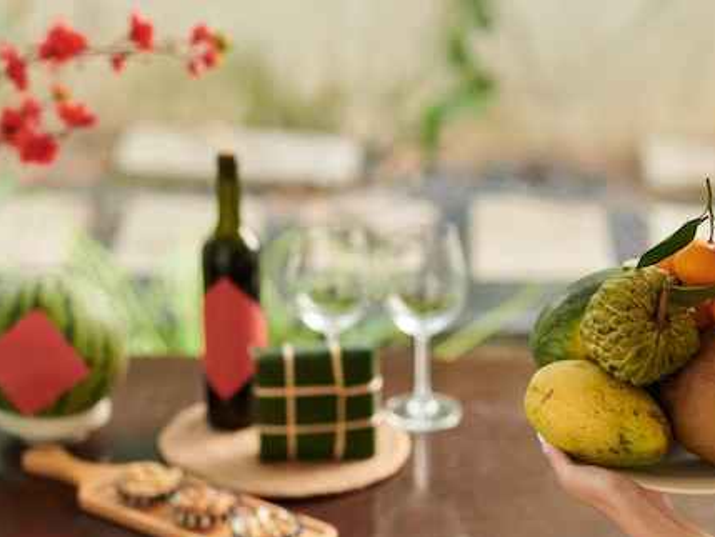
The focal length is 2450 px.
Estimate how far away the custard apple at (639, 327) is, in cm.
210.2
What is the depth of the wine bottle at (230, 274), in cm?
263.4
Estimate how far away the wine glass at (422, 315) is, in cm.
264.3
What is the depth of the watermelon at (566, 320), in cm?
217.9
